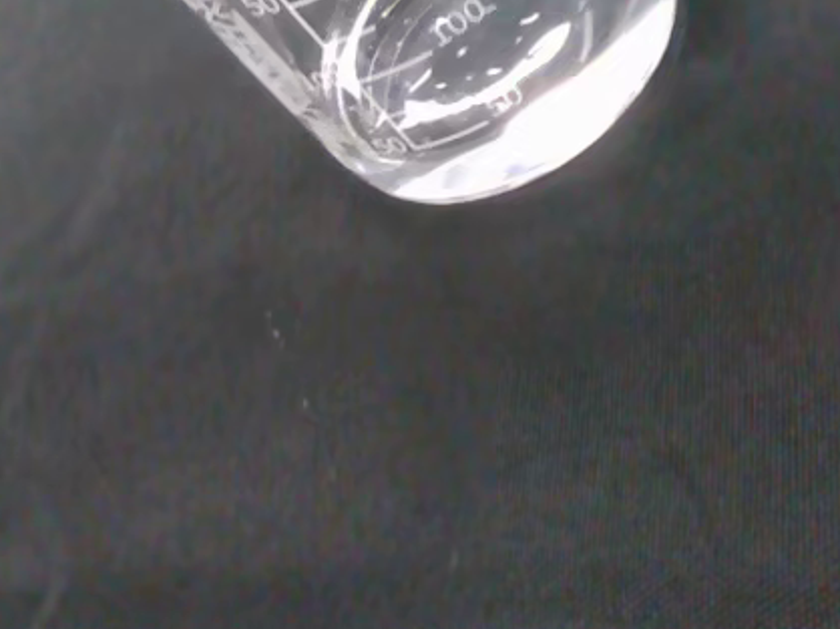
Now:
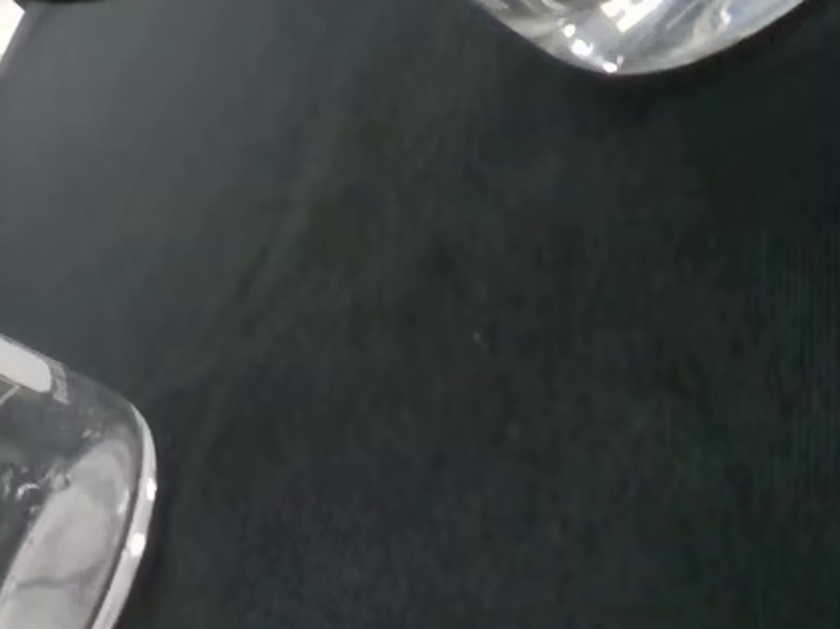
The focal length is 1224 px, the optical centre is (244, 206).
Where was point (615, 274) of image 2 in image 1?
[379, 317]
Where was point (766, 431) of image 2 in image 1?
[466, 437]
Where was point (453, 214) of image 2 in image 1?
[256, 235]
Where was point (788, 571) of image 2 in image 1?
[472, 516]
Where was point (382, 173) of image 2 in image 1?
[191, 180]
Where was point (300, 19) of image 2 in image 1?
out of view
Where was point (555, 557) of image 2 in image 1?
[331, 489]
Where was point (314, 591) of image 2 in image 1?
[144, 486]
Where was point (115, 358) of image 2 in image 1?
out of view
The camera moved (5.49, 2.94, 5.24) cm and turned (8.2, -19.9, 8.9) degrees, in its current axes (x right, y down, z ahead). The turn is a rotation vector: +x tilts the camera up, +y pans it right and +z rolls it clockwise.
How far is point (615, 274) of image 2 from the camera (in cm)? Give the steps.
In image 1: (379, 317)
Lens distortion: small
With the camera's turn undone = (379, 317) rotated by (-8.2, 19.9, -8.9) degrees = (888, 459)
Disparity in x = 888 - 615 = 273 px
Pixels from centre = 888 - 244 = 644 px
Depth = (focal length * move right - pixels from centre * move ahead) / disparity = (1224 * 5.49 - 644 * 5.24) / 273 = (6719.76 - 3374.56) / 273 = 3345.2 / 273 = 12.3 cm
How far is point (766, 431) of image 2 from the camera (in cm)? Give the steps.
In image 1: (466, 437)
Lens distortion: small
With the camera's turn undone = (466, 437) rotated by (-8.2, 19.9, -8.9) degrees = (1033, 593)
Disparity in x = 1033 - 766 = 267 px
Pixels from centre = 1033 - 244 = 789 px
Depth = (focal length * move right - pixels from centre * move ahead) / disparity = (1224 * 5.49 - 789 * 5.24) / 267 = (6719.76 - 4134.36) / 267 = 2585.4 / 267 = 9.7 cm
